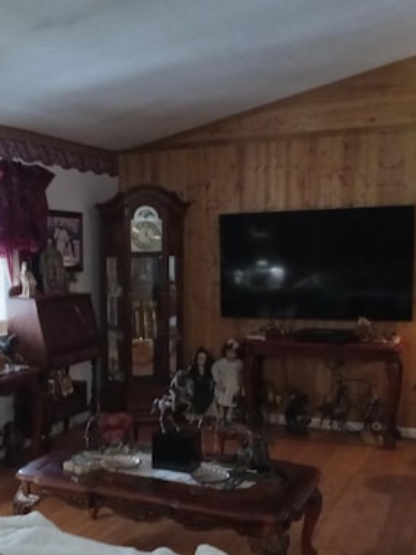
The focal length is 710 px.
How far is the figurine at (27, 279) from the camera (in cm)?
486.3
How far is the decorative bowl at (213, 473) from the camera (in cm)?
290.6
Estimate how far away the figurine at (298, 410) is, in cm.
539.8
